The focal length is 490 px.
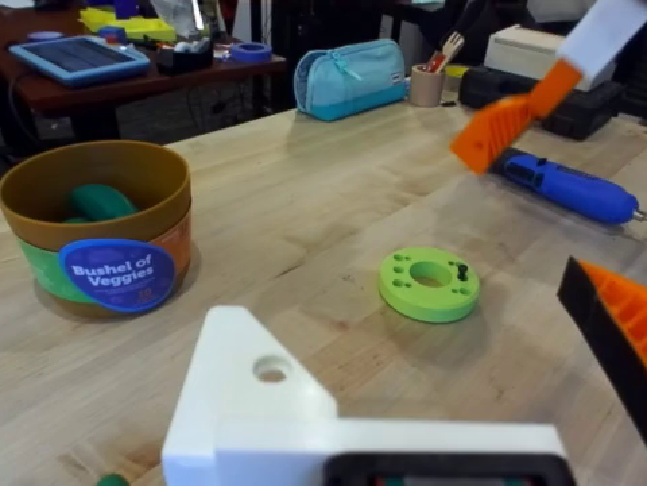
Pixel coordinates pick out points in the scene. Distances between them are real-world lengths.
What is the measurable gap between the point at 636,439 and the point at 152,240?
1.219 ft

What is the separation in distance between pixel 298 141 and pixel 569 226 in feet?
1.22

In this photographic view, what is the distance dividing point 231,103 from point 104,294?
101.12 inches

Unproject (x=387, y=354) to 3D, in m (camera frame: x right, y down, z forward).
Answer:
(0.050, 0.087, 0.382)

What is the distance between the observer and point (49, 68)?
1.13 metres

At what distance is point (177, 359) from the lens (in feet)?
1.21

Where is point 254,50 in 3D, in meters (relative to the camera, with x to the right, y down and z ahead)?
(-0.203, -0.563, 1.452)

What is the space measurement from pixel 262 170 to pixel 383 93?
30.5 centimetres

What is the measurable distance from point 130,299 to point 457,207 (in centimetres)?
37.4

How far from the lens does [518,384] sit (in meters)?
0.36

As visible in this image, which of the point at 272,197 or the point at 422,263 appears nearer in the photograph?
the point at 422,263

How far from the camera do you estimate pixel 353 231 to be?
0.52 m

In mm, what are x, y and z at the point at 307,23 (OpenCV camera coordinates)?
(-71, -1014, 2287)

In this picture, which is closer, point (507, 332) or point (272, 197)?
point (507, 332)

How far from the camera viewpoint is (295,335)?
394mm

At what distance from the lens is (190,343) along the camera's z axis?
38.2 centimetres

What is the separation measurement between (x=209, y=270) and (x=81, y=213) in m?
0.12

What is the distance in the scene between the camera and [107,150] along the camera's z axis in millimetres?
441

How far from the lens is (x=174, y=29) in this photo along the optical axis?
141.7cm

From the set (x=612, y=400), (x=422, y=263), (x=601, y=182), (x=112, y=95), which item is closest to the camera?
(x=612, y=400)

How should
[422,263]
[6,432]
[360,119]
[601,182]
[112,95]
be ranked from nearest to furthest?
[6,432] → [422,263] → [601,182] → [360,119] → [112,95]

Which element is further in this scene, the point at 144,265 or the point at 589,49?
the point at 144,265

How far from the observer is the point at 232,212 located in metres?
0.54
